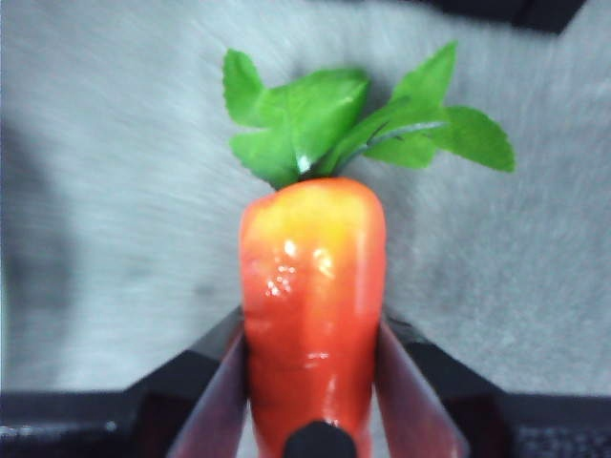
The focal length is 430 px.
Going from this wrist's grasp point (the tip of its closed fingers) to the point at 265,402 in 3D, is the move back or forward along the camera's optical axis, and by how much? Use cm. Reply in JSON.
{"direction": "back", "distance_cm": 2.0}

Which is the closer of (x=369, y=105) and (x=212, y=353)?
(x=212, y=353)

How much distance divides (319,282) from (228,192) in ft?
0.226

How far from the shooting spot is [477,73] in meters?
0.159

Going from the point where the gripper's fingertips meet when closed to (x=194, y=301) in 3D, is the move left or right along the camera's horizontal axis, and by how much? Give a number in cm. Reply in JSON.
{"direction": "left", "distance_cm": 4.3}

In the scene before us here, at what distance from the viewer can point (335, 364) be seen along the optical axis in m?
0.109

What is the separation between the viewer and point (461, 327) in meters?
0.115

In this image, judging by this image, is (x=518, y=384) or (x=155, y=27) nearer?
(x=518, y=384)

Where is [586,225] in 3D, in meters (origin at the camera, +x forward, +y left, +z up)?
(0.149, -0.094, 0.001)

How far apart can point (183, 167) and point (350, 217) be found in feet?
0.269

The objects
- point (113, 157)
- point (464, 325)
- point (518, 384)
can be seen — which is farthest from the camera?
point (113, 157)

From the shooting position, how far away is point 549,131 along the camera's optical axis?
0.506ft

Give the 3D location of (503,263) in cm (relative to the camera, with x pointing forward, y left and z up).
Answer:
(14.9, -6.6, -1.3)

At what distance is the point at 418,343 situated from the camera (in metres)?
0.107

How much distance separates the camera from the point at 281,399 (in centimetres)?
11.1

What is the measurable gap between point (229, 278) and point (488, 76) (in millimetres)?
120

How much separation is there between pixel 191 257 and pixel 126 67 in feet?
0.268

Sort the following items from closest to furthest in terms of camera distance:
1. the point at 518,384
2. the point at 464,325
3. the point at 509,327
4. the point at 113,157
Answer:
the point at 518,384 → the point at 464,325 → the point at 509,327 → the point at 113,157

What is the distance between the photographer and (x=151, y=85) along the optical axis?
0.559 ft

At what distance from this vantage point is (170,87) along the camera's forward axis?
17.0 cm

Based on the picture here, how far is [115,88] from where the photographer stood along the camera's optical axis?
172mm

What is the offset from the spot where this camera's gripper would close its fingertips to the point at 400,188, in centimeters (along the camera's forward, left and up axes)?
(2.2, -3.2, 4.0)

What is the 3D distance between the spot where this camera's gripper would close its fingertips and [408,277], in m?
0.039

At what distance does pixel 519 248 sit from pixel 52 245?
0.171 metres

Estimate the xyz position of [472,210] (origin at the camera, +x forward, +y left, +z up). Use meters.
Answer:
(0.153, -0.056, 0.006)

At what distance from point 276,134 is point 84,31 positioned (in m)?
0.108

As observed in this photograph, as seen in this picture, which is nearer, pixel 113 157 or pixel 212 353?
pixel 212 353
